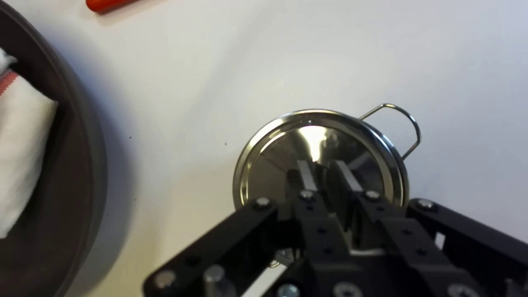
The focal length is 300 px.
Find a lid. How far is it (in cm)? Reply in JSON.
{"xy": [319, 135], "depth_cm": 19.7}
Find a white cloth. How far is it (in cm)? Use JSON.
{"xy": [28, 108], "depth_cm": 26.7}
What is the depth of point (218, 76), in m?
0.259
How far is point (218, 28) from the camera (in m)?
0.256
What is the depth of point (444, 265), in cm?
8.2
